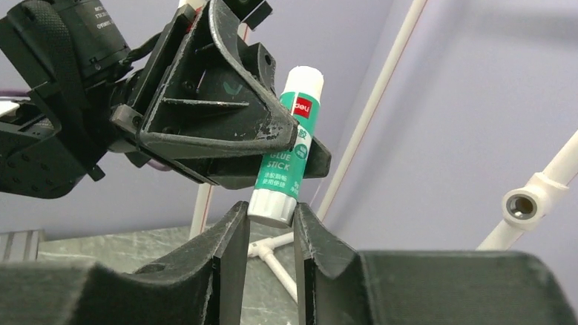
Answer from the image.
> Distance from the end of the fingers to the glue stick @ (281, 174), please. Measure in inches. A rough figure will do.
1 inch.
